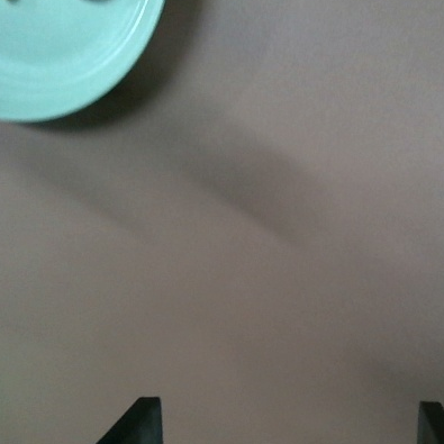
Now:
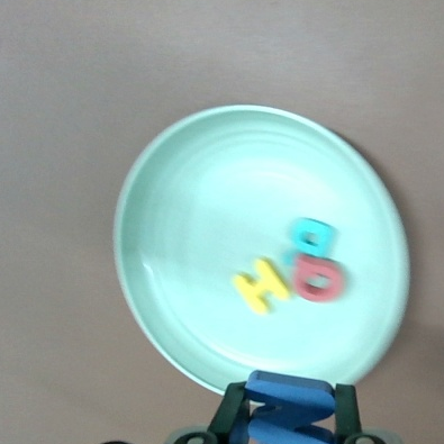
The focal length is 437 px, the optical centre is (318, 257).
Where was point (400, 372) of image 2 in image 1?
[172, 118]
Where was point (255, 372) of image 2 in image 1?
moved
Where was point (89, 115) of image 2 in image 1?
out of view
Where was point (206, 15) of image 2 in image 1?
out of view
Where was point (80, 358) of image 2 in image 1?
out of view
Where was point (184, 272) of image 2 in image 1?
out of view
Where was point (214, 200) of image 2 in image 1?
out of view
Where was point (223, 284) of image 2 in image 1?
out of view
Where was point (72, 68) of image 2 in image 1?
out of view
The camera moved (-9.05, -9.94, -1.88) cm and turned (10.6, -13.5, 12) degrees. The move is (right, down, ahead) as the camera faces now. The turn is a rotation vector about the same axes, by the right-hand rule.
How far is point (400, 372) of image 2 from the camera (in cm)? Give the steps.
Match in image 1: (172, 118)
Lens distortion: small
With the camera's turn undone = (172, 118) rotated by (-10.6, 13.5, -12) degrees = (267, 228)
Disparity in y = 228 - 372 = -144 px
Pixels from centre = 228 - 257 = -29 px
Depth = (focal length × move down - pixels from centre × move ahead) / disparity = (437 × (-9.94) - (-29) × (-1.88)) / (-144) = (-4343.78 - 54.52) / (-144) = -4398.3 / (-144) = 30.5 cm
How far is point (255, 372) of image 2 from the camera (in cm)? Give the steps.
Match in image 1: it moved, so can't triangulate
Depth ≈ 15.3 cm
